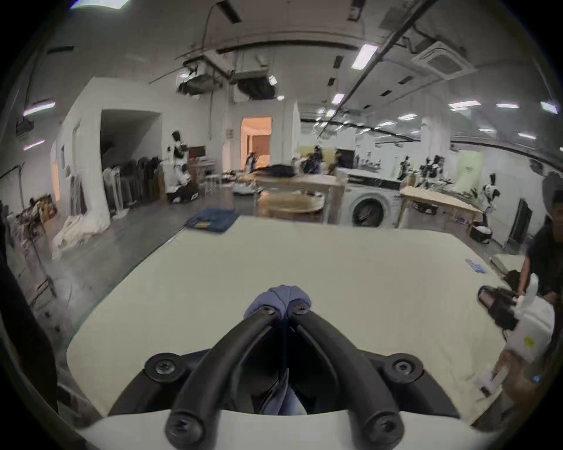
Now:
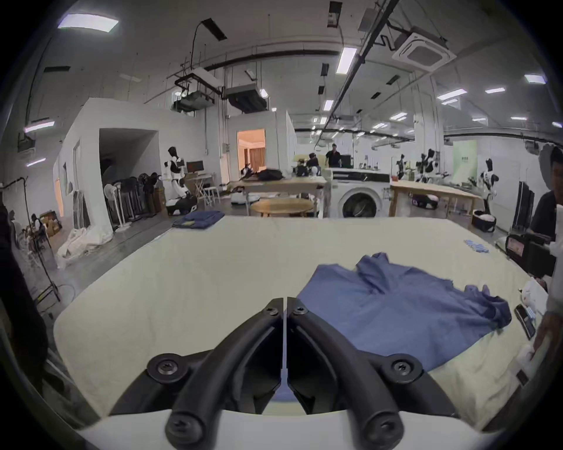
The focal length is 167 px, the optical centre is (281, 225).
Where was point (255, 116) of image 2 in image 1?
[262, 103]
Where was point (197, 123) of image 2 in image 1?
[202, 107]
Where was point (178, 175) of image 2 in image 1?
[181, 161]
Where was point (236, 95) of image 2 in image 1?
[245, 81]
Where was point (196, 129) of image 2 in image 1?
[200, 113]
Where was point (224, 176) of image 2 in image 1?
[225, 163]
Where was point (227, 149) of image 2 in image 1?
[230, 135]
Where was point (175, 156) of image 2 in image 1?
[179, 140]
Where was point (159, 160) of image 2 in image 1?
[161, 144]
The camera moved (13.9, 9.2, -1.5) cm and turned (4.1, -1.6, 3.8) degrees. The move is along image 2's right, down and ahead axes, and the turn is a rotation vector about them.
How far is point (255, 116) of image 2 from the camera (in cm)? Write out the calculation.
In image 1: (262, 103)
Lens distortion: too large to triangulate
Depth ≈ 549.5 cm
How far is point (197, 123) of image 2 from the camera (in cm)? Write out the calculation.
In image 1: (202, 107)
Lens distortion: too large to triangulate
Depth ≈ 488.7 cm
